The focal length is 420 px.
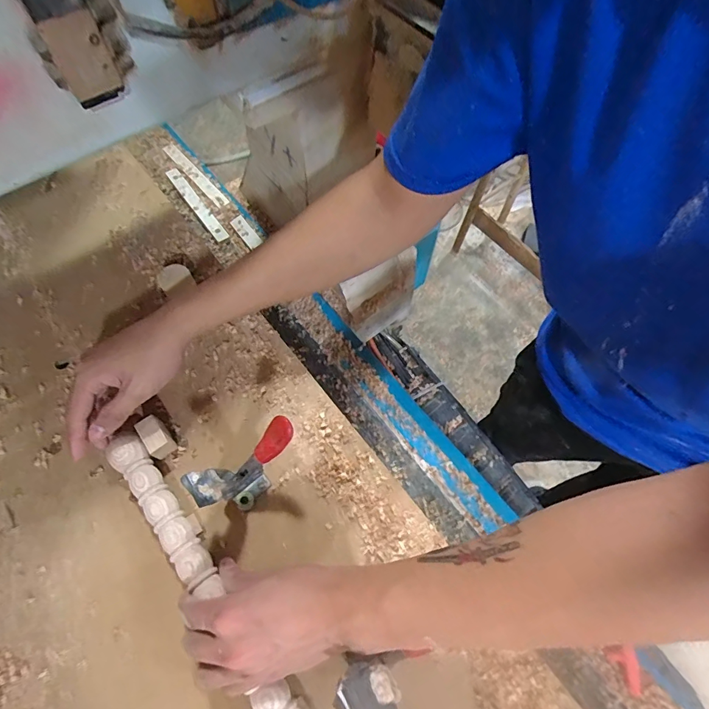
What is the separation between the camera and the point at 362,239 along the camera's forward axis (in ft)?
1.307

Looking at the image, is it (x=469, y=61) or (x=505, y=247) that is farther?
(x=505, y=247)

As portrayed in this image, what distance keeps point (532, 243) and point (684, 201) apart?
5.393 feet

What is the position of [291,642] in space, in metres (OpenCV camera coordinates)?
(-0.046, 0.211, 0.307)

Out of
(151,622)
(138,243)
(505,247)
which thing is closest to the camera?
(151,622)

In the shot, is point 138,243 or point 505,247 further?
point 505,247

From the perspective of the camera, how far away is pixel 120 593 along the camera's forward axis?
1.284ft

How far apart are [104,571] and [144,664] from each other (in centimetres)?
8.9

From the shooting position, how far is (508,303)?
5.369 ft

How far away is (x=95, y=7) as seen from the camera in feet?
0.930

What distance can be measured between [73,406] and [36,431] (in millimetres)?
123

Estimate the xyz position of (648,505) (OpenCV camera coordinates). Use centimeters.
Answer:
(15.3, 7.9, 21.8)

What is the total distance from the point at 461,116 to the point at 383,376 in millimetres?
397

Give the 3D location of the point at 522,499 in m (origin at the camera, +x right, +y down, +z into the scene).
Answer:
(0.307, 0.266, 0.768)

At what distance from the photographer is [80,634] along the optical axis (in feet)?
1.237

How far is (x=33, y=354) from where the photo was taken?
49.8cm

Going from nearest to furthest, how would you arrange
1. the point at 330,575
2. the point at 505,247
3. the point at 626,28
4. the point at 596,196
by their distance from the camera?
the point at 626,28 → the point at 596,196 → the point at 330,575 → the point at 505,247

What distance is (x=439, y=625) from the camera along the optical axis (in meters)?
0.266

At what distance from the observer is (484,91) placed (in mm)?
279

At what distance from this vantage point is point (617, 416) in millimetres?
435

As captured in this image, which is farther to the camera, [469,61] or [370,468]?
[370,468]

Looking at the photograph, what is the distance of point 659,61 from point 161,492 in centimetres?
47.2

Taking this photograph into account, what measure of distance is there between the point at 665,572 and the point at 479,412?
1283 mm
